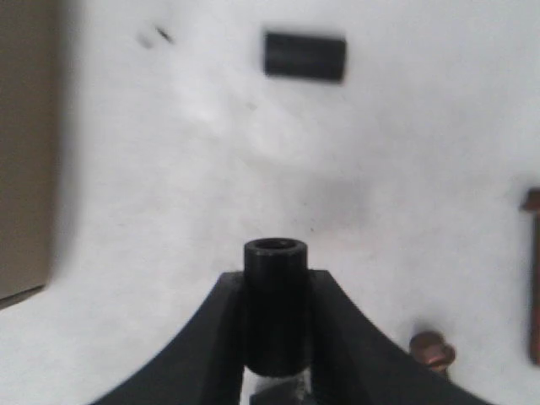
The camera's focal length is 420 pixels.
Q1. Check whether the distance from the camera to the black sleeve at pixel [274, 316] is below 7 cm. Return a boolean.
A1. false

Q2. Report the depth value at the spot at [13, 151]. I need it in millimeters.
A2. Depth: 208 mm.

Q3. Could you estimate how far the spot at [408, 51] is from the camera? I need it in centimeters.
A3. About 22.4 cm from the camera.

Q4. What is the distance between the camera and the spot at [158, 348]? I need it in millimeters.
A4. 213 mm.

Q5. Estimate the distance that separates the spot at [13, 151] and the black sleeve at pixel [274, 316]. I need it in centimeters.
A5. About 17.3 cm, straight-line.

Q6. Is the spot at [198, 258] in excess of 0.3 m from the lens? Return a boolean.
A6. false

